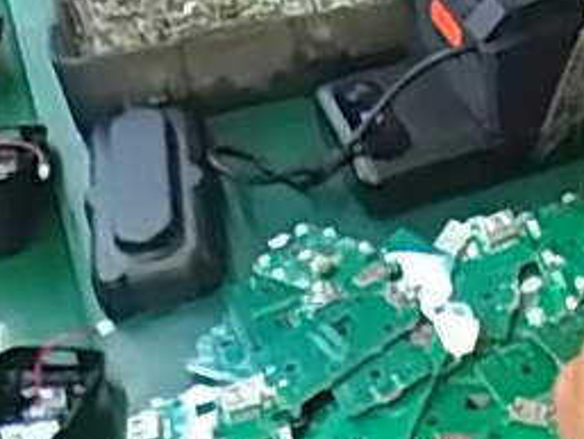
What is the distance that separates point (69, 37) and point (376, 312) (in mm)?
242

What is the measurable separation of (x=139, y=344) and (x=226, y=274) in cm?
4.3

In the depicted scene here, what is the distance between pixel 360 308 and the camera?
0.466 meters

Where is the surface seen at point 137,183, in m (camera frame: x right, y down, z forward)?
(-0.061, -0.015, 0.535)

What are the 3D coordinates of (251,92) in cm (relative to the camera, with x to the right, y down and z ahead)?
(-1.8, -5.9, 60.3)

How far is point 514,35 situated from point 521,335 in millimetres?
124

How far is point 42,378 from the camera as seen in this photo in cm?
50.1

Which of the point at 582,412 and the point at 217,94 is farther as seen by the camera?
the point at 217,94

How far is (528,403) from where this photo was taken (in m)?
0.414

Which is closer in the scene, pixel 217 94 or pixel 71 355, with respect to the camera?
pixel 71 355

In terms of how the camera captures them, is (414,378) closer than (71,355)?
Yes

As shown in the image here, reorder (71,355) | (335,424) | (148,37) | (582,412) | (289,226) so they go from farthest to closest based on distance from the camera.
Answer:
(148,37) → (289,226) → (71,355) → (335,424) → (582,412)

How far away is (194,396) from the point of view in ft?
1.565

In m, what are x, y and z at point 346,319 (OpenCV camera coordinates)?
(0.020, 0.037, 0.465)

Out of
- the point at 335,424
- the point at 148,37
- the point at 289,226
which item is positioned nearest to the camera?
the point at 335,424

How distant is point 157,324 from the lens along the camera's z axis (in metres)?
0.517

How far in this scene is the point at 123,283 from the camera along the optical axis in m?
0.514

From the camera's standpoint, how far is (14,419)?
19.04 inches

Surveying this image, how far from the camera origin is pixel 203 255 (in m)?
0.512

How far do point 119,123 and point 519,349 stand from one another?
0.212 m

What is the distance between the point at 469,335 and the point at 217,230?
12.7 cm

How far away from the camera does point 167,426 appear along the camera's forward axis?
474 mm

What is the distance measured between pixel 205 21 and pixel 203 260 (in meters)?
0.178
